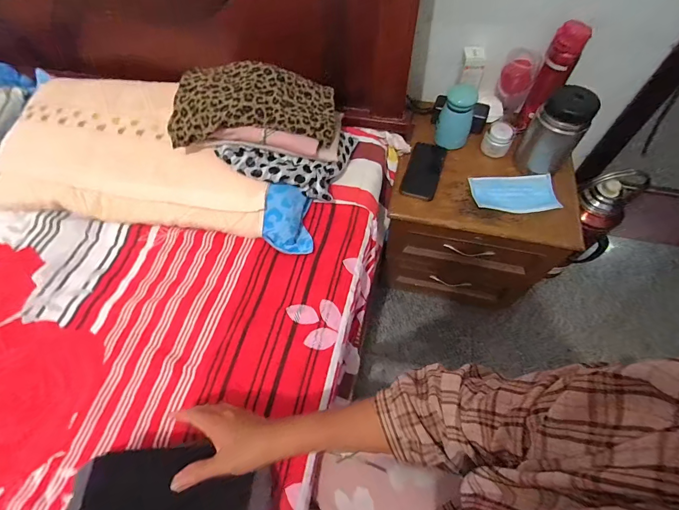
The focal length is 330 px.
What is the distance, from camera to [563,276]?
1097 mm

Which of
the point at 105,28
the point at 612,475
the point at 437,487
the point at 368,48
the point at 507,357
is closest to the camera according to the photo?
the point at 612,475

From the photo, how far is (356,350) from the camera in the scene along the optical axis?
0.742 metres

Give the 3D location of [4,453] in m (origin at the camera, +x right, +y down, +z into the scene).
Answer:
(-0.492, 0.292, 0.504)

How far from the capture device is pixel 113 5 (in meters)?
0.791

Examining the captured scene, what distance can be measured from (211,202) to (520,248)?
0.659 m

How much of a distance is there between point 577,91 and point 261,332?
30.69 inches

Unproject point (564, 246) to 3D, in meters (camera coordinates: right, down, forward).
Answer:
(0.479, -0.017, 0.686)

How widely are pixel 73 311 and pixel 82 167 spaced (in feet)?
0.967

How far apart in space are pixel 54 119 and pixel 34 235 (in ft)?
0.840

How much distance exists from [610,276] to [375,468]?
115.5 cm

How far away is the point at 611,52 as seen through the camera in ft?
2.544

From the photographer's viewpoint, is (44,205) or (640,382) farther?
(44,205)

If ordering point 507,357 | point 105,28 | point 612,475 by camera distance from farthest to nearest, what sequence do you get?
1. point 507,357
2. point 105,28
3. point 612,475

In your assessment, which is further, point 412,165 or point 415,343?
point 415,343

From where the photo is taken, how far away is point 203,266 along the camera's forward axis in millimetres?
629

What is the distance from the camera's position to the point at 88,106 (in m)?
0.740

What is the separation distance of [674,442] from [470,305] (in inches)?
36.14

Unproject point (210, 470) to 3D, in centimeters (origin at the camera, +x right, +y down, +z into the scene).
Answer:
(-15.1, 25.2, 39.4)

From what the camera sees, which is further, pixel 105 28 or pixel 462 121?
pixel 105 28

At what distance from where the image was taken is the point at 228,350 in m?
0.561

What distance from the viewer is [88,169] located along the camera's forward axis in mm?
685

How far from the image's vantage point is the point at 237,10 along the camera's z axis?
77.1cm
